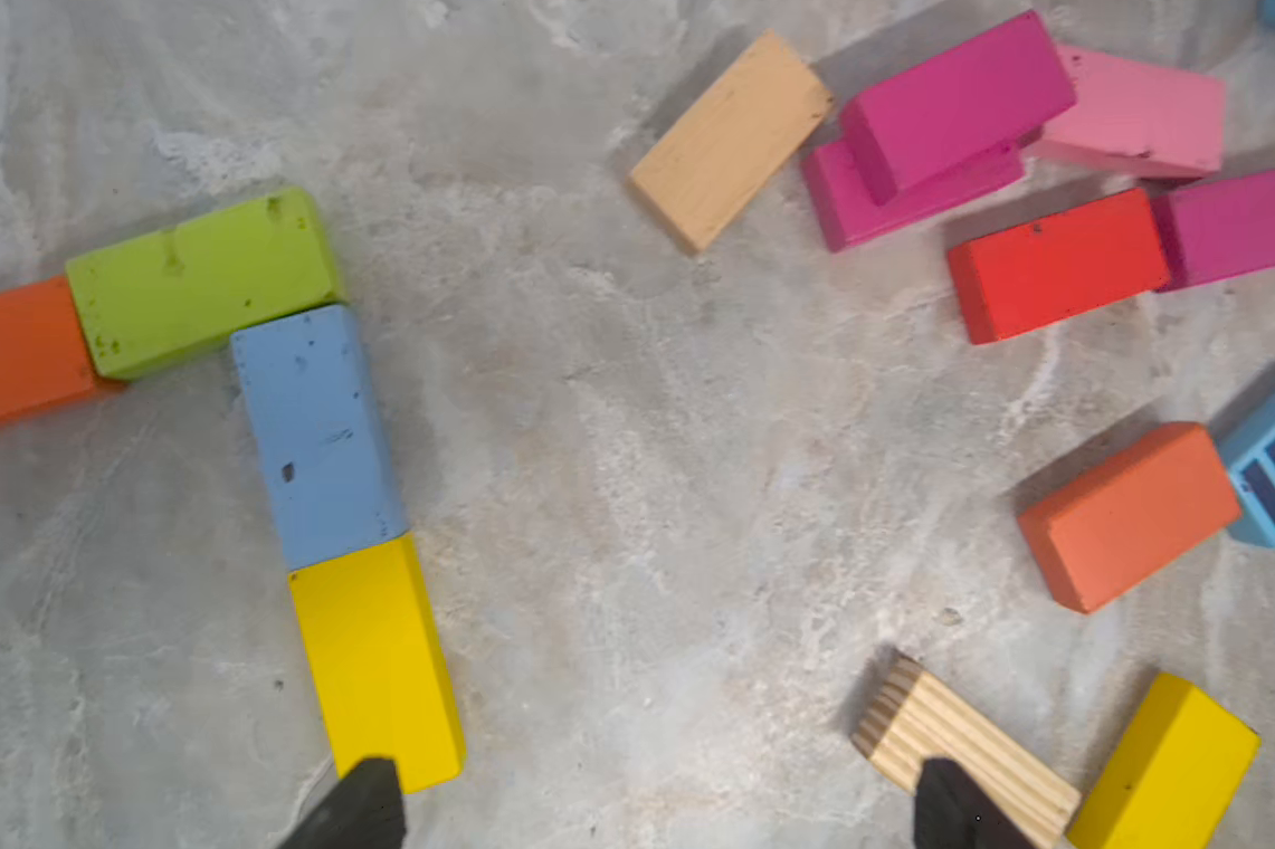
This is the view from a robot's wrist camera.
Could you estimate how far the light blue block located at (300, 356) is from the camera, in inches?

Around 7.8 inches.

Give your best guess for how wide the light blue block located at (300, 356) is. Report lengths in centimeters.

About 3.1 centimeters across.

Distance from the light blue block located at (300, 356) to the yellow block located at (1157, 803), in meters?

About 0.272 meters, straight-line.

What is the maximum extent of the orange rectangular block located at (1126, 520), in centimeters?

It comes to about 6.4 centimeters.

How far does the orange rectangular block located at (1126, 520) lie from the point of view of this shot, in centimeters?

The camera is 22.4 centimeters from the orange rectangular block located at (1126, 520).

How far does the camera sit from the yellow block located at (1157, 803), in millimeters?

Close to 221 millimeters.

